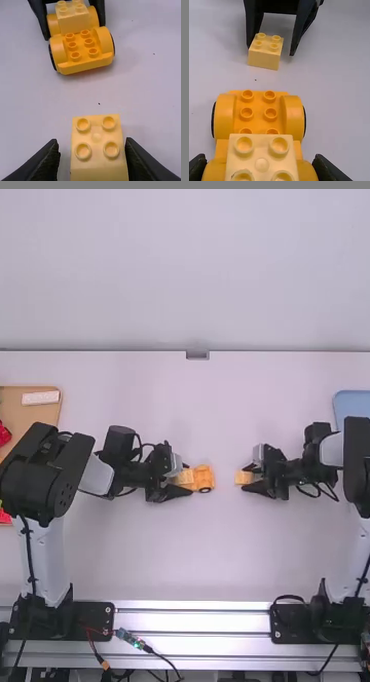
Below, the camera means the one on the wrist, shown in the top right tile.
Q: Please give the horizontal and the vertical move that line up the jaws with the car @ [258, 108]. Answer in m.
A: 0.001 metres right / 0.018 metres up.
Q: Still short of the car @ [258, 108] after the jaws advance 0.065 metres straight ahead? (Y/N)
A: N.
